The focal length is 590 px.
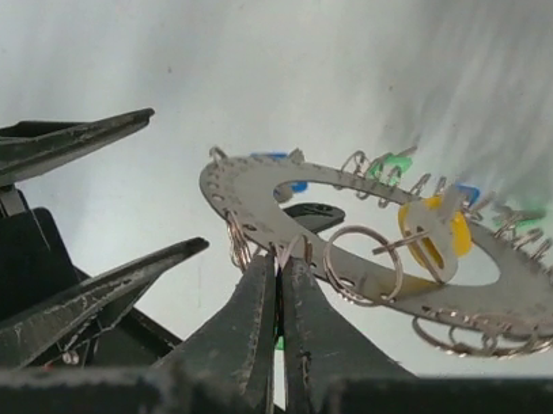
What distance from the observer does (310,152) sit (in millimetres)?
392

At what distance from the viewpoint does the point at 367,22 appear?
0.363 metres

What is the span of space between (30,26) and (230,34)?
0.228 metres

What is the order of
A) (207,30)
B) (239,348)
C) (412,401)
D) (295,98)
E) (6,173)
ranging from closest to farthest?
(412,401) → (239,348) → (6,173) → (295,98) → (207,30)

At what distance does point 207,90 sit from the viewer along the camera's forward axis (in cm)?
43.4

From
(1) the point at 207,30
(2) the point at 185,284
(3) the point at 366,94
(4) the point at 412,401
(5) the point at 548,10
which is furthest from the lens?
(2) the point at 185,284

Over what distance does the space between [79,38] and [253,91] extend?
0.615 ft

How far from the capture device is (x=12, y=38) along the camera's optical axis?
0.549 m

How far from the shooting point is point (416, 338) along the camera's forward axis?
0.365 meters

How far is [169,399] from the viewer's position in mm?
34

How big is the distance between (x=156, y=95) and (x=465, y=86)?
239mm

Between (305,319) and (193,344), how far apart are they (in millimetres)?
20

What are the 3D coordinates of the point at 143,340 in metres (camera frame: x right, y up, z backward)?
(-0.111, -0.111, -0.491)

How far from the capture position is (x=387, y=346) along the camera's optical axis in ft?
1.228

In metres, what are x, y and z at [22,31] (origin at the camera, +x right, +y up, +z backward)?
(-0.236, 0.163, -0.540)

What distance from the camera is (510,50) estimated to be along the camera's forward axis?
0.321 meters

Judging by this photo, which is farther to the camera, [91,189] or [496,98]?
[91,189]

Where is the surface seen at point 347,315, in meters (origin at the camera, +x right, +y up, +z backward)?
(0.047, -0.072, -0.388)

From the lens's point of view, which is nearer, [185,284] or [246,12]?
[246,12]

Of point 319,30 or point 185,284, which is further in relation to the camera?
point 185,284

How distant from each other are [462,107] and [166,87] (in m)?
0.228

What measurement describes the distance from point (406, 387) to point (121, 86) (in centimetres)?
47.8

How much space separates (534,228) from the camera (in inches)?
12.64
